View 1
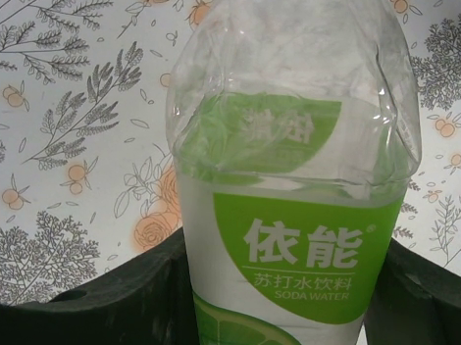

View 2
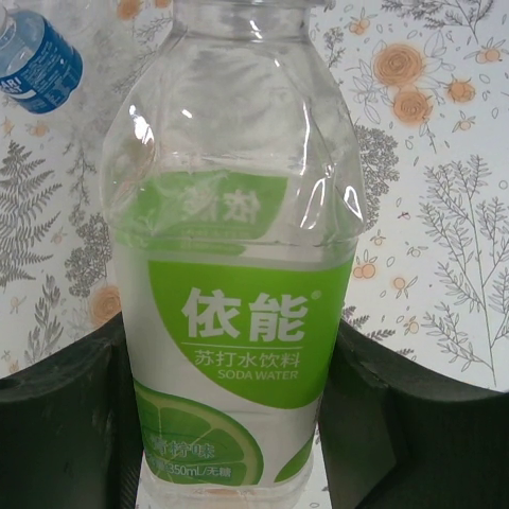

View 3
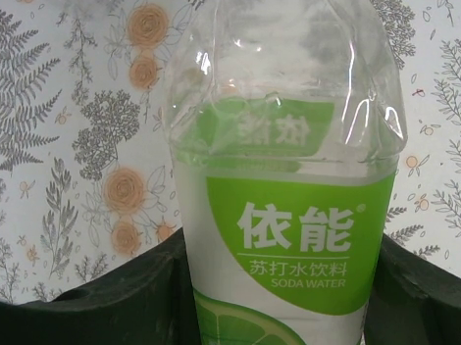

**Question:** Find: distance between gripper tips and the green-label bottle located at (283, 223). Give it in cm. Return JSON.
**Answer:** {"value_cm": 6.1}

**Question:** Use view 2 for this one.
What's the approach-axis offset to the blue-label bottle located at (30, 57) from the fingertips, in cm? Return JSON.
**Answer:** {"value_cm": 22.1}

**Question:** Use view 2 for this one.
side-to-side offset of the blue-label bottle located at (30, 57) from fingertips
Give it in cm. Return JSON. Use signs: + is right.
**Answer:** {"right_cm": -14.8}

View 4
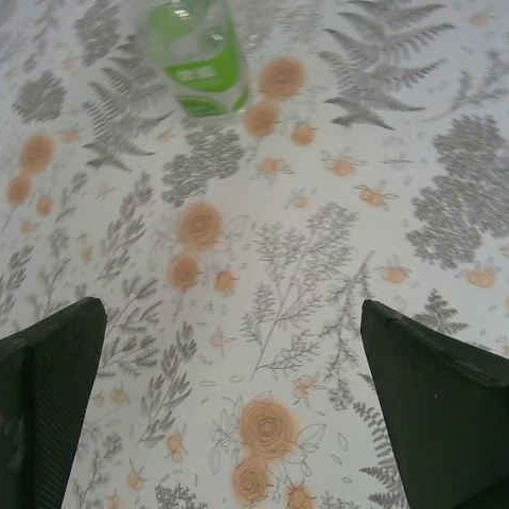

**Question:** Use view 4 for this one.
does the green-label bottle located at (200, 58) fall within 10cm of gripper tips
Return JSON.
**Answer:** {"value": false}

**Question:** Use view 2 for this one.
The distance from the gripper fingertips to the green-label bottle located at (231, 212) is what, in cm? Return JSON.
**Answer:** {"value_cm": 7.1}

